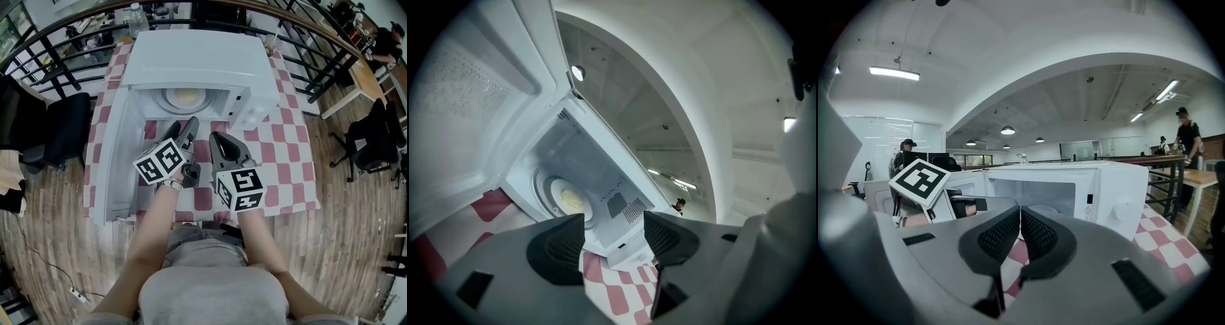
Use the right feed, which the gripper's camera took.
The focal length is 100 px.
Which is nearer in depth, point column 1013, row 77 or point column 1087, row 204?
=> point column 1087, row 204
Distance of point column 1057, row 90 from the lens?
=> 2748 mm
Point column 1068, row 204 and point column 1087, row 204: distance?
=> 267 mm
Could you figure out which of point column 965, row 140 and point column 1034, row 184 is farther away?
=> point column 965, row 140
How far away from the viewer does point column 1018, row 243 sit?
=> 265 mm
